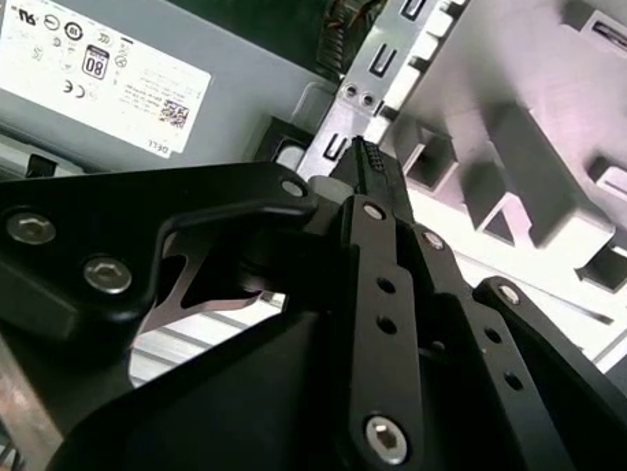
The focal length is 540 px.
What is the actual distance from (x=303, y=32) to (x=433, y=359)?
0.185m

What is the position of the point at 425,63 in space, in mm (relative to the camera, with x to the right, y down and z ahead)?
(74, -114, 353)

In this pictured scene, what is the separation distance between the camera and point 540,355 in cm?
10.7

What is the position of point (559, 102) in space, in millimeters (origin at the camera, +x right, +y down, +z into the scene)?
(165, -90, 354)

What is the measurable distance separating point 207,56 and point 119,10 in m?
0.035

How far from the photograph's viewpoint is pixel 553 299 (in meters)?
0.458

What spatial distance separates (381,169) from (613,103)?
282 millimetres

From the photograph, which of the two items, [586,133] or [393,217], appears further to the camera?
[586,133]

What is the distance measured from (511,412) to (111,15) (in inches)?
7.41

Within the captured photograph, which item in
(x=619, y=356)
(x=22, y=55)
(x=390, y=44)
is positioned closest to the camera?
(x=390, y=44)

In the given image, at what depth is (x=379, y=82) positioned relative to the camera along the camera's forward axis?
18.9 cm

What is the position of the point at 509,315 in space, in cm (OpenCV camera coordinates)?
(4.1, 1.7, 11.3)

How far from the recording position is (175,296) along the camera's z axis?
9.9cm

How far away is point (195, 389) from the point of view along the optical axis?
0.070 meters

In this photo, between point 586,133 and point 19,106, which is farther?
point 586,133

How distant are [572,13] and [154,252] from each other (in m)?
0.329

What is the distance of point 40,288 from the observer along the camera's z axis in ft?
0.233

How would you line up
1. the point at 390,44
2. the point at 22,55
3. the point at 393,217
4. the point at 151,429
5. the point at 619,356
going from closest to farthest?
the point at 151,429, the point at 393,217, the point at 390,44, the point at 22,55, the point at 619,356

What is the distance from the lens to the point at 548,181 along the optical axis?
0.277 metres

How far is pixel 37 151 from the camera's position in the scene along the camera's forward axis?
8.71 inches

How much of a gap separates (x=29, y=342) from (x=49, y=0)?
0.541 feet

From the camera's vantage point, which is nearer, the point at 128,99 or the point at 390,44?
the point at 390,44

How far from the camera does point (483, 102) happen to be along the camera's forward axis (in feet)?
1.176
